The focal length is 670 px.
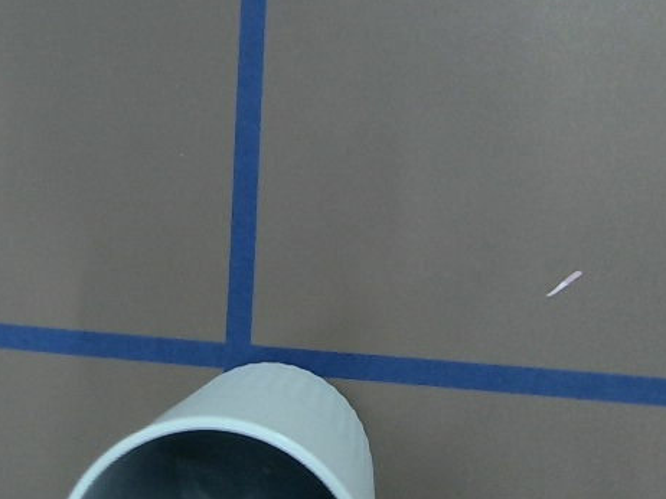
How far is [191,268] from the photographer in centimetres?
25.9

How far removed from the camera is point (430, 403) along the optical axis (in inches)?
9.98

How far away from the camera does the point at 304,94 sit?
0.26 meters

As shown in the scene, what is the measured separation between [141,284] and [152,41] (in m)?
0.10

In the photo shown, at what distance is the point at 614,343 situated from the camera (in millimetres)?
249

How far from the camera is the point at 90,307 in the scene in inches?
10.29

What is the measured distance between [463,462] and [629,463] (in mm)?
58

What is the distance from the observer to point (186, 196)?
25.8cm

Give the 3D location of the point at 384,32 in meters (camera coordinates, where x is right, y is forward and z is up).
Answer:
(0.019, 0.253, 0.083)

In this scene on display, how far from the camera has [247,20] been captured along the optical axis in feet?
0.84

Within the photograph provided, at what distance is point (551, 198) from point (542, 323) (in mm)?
46

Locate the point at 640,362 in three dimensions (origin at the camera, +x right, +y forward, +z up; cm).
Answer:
(11.0, 24.9, -4.1)

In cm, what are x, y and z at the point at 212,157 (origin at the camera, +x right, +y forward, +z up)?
(-4.7, 25.8, 3.6)

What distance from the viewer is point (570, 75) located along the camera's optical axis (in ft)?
0.82

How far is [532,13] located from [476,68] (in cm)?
2.9

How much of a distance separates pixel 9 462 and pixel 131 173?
12.6 centimetres

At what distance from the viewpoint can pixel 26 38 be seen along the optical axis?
0.26m

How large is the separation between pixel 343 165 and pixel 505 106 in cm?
6.4
